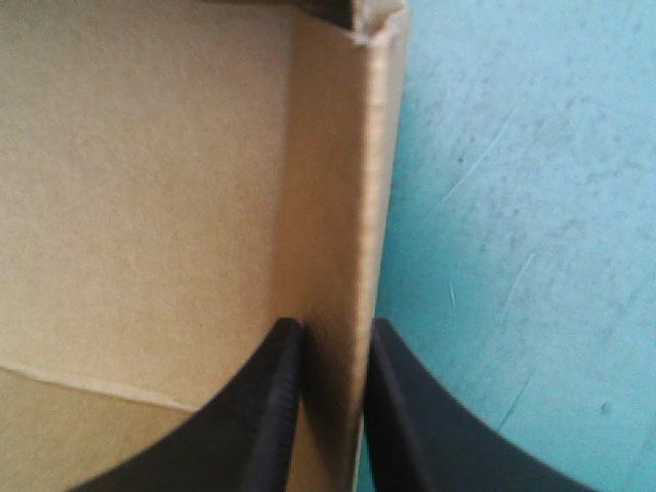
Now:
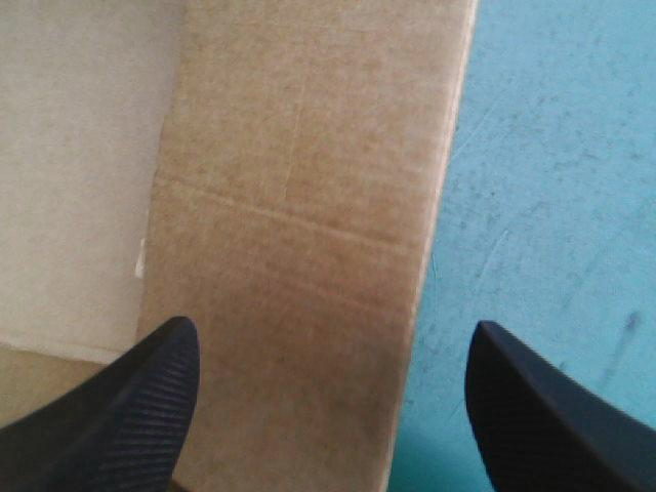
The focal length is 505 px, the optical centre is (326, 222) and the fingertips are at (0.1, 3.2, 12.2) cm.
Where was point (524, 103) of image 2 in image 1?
[550, 106]
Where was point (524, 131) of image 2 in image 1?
[550, 139]
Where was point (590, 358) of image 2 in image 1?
[639, 399]
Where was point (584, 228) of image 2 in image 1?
[627, 248]
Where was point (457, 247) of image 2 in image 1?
[477, 273]
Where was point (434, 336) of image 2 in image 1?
[454, 371]
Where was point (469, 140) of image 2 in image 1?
[487, 153]
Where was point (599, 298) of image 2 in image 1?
[647, 331]
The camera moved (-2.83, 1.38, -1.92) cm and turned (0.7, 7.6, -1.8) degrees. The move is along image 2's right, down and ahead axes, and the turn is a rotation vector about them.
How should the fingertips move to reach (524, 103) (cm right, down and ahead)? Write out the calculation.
Same point in image 1: (550, 106)
Lens distortion: small
Without the rotation = (550, 106) rotated by (-0.7, -7.6, 1.8) degrees = (477, 124)
Parallax in x = 477 − 524 = -47 px
Pixels from centre = 477 − 326 = 151 px
Depth = (focal length × move right − pixels from centre × move ahead) ÷ parallax = (505 × (-2.83) − 151 × (-1.92)) ÷ (-47) = (-1429.15 − (-289.92)) ÷ (-47) = -1139.23 ÷ (-47) = 24.2 cm
Right of the camera = (x − centre x) × depth ÷ focal length = (524 − 326) × 24.2 ÷ 505 = 9.5 cm
Down from the camera = (y − centre y) × depth ÷ focal length = (103 − 222) × 24.2 ÷ 505 = -5.7 cm
From the fingertips = (right, down, depth) − fingertips = (9.5, -5.7, 24.2) − (0.1, 3.2, 12.2) = (9.4, -8.9, 12.0) cm
Between the fingers? no
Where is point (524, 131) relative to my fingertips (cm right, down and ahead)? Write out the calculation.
Same point in image 1: (550, 139)
Lens distortion: small
Without the rotation = (550, 139) rotated by (-0.7, -7.6, 1.8) degrees = (476, 155)
Parallax in x = 476 − 524 = -48 px
Pixels from centre = 476 − 326 = 150 px
Depth = (focal length × move right − pixels from centre × move ahead) ÷ parallax = (505 × (-2.83) − 150 × (-1.92)) ÷ (-48) = (-1429.15 − (-288)) ÷ (-48) = -1141.15 ÷ (-48) = 23.8 cm
Right of the camera ≈ 9.2 cm
Down from the camera ≈ -4.2 cm
From the fingertips = (right, down, depth) − fingertips = (9.2, -4.2, 23.8) − (0.1, 3.2, 12.2) = (9.1, -7.4, 11.6) cm
Between the fingers? no
